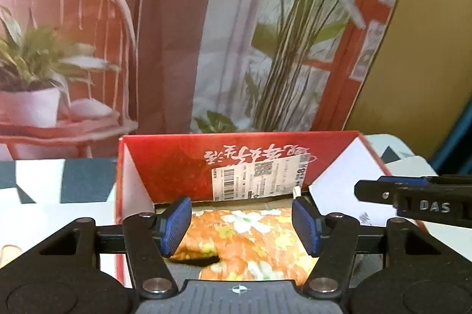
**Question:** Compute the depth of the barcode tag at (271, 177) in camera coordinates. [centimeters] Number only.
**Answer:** 37.3

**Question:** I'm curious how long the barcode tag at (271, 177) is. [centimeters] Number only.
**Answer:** 13.0

